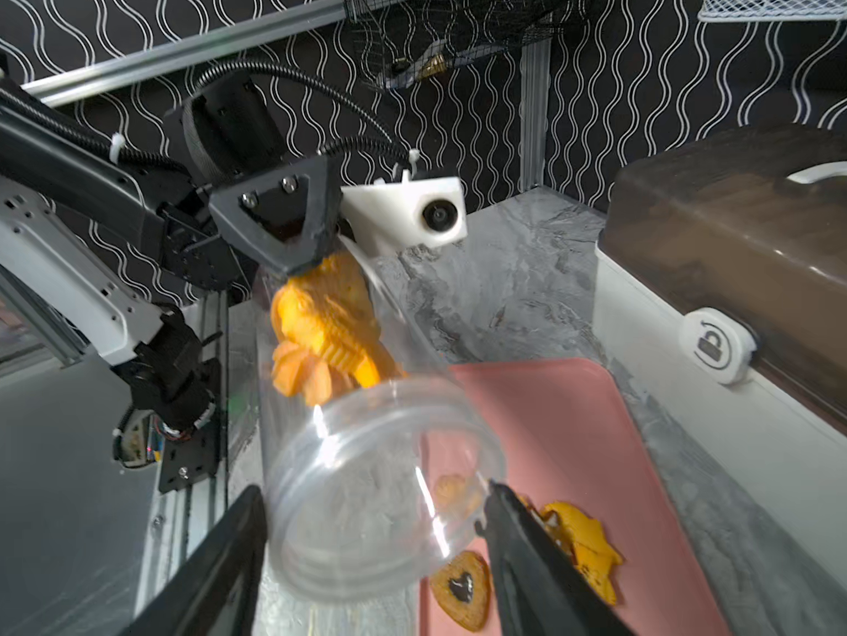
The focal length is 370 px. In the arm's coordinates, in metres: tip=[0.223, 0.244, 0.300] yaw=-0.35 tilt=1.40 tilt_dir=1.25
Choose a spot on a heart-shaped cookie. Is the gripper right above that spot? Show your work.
Heart-shaped cookie: pixel (458, 582)
Spot straight below the gripper: (380, 508)
Gap right in the picture ≈ 0.021 m
Gap up in the picture ≈ 0.071 m, ignoring height (the point only appears below the landing spot because of the viewpoint)
Picture right, in the arm's axes = (cos(yaw), sin(yaw)) = (cos(-0.35), sin(-0.35)) = (0.939, -0.343)
Picture up, in the arm's axes = (-sin(yaw), cos(yaw)) = (0.343, 0.939)
Move = gap right × picture right + gap up × picture up = 0.021 × (0.939, -0.343) + 0.071 × (0.343, 0.939) = (0.044, 0.059) m
New position = tip + move = (0.223, 0.244) + (0.044, 0.059) = (0.267, 0.303) m
Distance to move = √(0.044² + 0.059²) = 0.074 m
Lined up (within 0.02 m)? 0.074 ≥ 0.02, so no
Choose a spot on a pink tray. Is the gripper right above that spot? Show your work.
Pink tray: pixel (550, 404)
Spot straight below the gripper: (380, 508)
Gap right in the picture ≈ 0.152 m
Gap up in the picture ≈ 0.228 m
Picture right, in the arm's axes = (cos(yaw), sin(yaw)) = (cos(-0.35), sin(-0.35)) = (0.939, -0.343)
Picture up, in the arm's axes = (-sin(yaw), cos(yaw)) = (0.343, 0.939)
Move = gap right × picture right + gap up × picture up = 0.152 × (0.939, -0.343) + 0.228 × (0.343, 0.939) = (0.221, 0.162) m
New position = tip + move = (0.223, 0.244) + (0.221, 0.162) = (0.444, 0.406) m
Distance to move = √(0.221² + 0.162²) = 0.274 m
Lined up (within 0.02 m)? 0.274 ≥ 0.02, so no
